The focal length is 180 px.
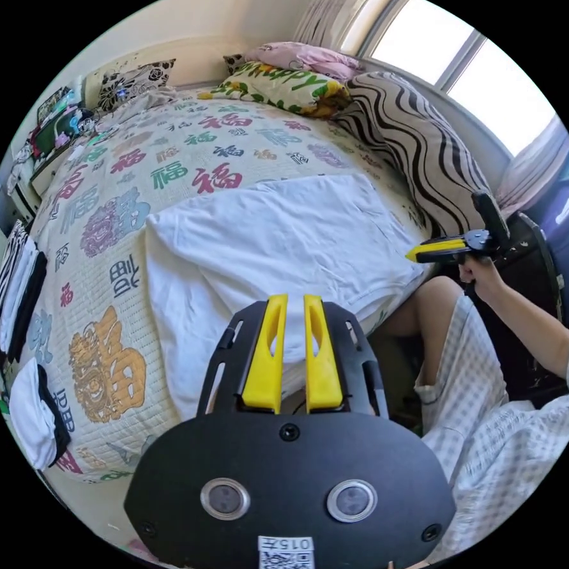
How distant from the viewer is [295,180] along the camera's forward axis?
1.358ft

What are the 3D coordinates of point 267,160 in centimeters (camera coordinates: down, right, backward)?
(-37.0, -5.4, -46.4)

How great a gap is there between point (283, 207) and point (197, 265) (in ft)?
0.719

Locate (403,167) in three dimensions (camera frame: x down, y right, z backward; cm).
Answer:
(-49.2, 48.3, -54.7)

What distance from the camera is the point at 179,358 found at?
0.216 metres

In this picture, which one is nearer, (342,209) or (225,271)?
(225,271)

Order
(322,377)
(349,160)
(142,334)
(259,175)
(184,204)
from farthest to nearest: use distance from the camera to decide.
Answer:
(349,160) → (259,175) → (184,204) → (142,334) → (322,377)

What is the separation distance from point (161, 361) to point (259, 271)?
8.64 inches

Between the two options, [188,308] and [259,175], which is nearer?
[188,308]

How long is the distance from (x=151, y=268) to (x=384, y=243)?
1.684 feet

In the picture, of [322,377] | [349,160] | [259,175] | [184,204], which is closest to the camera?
[322,377]

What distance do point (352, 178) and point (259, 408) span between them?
2.067 ft

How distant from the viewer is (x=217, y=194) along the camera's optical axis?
347mm

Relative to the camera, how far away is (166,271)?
0.884 ft

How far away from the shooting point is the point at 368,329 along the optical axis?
1.159ft

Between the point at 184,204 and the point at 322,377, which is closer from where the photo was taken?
the point at 322,377

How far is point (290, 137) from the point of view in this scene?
578 millimetres

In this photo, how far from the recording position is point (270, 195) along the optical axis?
0.381m

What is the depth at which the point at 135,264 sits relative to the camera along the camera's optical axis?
273 millimetres

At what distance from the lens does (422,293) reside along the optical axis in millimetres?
398

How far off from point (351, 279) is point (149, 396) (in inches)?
16.24

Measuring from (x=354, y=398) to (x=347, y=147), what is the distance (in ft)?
3.230

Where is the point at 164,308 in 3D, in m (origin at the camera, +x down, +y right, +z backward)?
(0.034, -0.184, -0.239)
